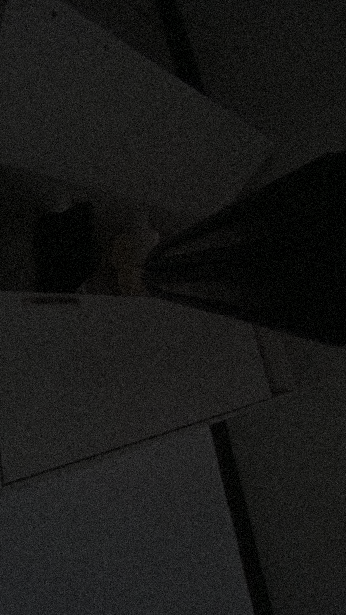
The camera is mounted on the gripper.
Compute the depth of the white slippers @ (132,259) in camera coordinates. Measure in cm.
91.6 cm

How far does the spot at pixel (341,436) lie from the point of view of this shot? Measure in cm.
93.1 cm

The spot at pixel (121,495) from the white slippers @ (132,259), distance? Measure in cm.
56.3 cm

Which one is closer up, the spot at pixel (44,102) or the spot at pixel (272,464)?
The spot at pixel (44,102)

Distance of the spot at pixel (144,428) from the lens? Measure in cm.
58.7 cm

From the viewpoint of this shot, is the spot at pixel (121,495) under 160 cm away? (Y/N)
Y

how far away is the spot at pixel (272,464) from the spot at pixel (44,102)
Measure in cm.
103.6 cm

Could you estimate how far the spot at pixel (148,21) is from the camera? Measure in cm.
113.8 cm

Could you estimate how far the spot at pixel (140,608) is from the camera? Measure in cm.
80.5 cm

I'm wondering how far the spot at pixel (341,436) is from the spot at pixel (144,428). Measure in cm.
60.0 cm

